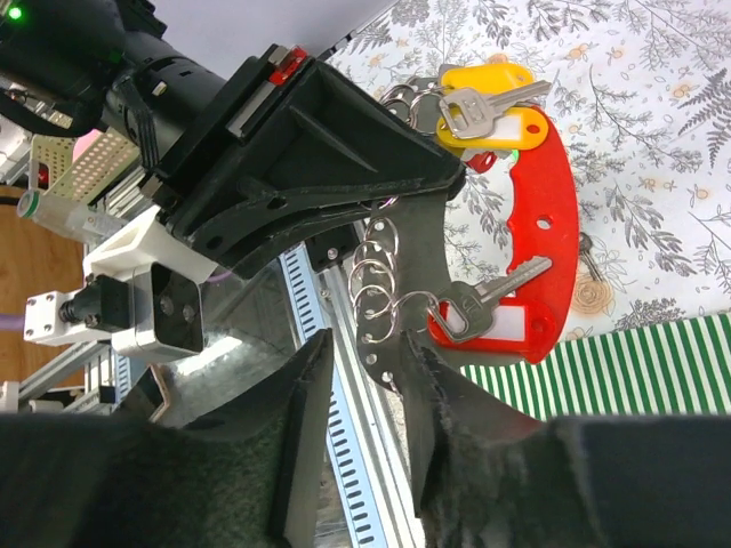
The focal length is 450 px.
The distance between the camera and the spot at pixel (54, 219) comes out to 71 cm.
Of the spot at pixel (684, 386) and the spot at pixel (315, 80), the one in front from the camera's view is the spot at pixel (315, 80).
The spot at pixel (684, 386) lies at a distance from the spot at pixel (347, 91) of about 34 cm.
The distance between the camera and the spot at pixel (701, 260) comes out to 37 cm.
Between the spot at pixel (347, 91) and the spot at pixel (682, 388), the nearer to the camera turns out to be the spot at pixel (347, 91).
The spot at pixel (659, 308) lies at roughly 38 cm from the camera.
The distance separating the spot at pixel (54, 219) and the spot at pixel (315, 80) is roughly 71 cm.
